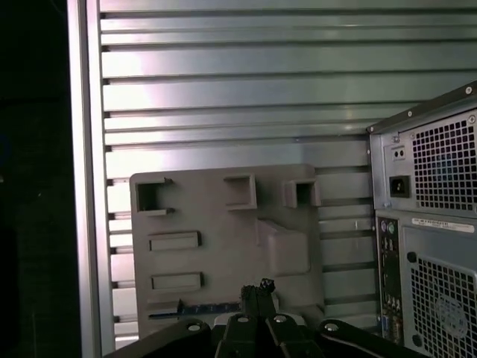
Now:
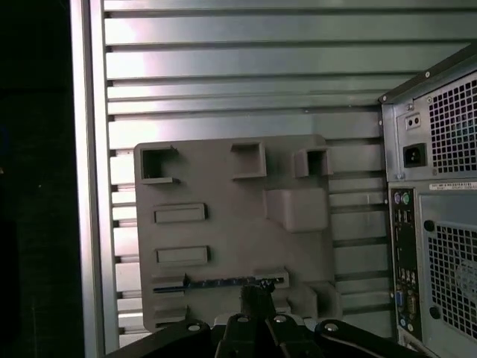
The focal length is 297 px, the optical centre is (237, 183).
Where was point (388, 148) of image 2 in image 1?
[376, 176]
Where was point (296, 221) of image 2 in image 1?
[279, 263]
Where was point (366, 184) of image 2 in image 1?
[354, 211]
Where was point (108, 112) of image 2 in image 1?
[105, 143]
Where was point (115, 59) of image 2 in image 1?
[112, 91]
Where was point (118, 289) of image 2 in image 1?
[115, 313]
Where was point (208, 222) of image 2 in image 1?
[202, 249]
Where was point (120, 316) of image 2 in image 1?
[117, 339]
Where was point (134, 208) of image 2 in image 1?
[130, 235]
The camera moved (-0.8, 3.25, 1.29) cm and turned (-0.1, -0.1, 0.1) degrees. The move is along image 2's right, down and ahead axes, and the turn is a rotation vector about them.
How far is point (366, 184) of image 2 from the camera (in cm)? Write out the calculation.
In image 1: (354, 211)
Lens distortion: small
Without the rotation = (354, 211) rotated by (0.1, 0.1, -0.1) degrees = (355, 210)
Shift in y = 210 − 184 = 26 px
Pixels from centre = 210 − 183 = 27 px
Depth = (focal length × move down − pixels from centre × move ahead) ÷ shift = (297 × 3.25 − 27 × 1.29) ÷ 26 = (965.25 − 34.83) ÷ 26 = 930.42 ÷ 26 = 35.8 cm
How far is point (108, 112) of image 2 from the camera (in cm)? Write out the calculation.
In image 1: (105, 143)
Lens distortion: small
Without the rotation = (105, 143) rotated by (0.1, 0.1, -0.1) degrees = (106, 143)
Shift in y = 143 − 112 = 31 px
Pixels from centre = 143 − 183 = -40 px
Depth = (focal length × move down − pixels from centre × move ahead) ÷ shift = (297 × 3.25 − (-40) × 1.29) ÷ 31 = (965.25 − (-51.6)) ÷ 31 = 1016.85 ÷ 31 = 32.8 cm
